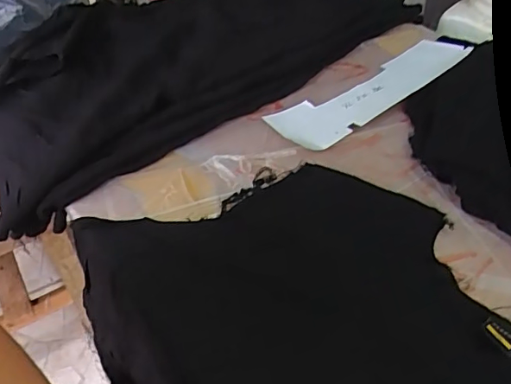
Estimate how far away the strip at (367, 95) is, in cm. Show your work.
Edge pixels: (283, 138), (472, 47)
Physical span: about 22.3 cm
Span in pixels = sqrt((472 - 283)^2 + (138 - 47)^2) = 210 px
Focal length: about 500 px
Depth = focal length * physical span / span in pixels = 500 * 22.3 / 210 = 53.1 cm
